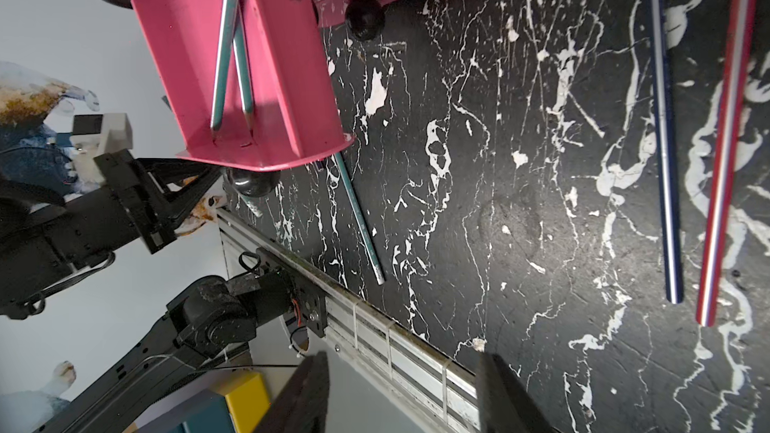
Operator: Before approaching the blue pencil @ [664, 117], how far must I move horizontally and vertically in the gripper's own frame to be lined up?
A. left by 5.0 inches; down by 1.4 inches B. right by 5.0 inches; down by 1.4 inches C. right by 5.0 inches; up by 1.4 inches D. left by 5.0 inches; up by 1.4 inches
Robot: C
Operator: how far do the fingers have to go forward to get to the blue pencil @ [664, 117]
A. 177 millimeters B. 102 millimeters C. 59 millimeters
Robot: B
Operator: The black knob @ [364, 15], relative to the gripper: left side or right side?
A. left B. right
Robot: A
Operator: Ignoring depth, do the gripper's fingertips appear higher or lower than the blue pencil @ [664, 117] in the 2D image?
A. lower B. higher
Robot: A
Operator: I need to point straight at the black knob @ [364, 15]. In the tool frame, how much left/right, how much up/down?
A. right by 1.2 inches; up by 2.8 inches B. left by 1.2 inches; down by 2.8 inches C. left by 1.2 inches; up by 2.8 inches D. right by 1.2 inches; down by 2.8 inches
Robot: C
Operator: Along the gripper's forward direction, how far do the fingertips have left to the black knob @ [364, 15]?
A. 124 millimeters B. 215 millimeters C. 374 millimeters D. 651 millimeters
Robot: B
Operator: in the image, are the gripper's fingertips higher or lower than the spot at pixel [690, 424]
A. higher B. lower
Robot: A
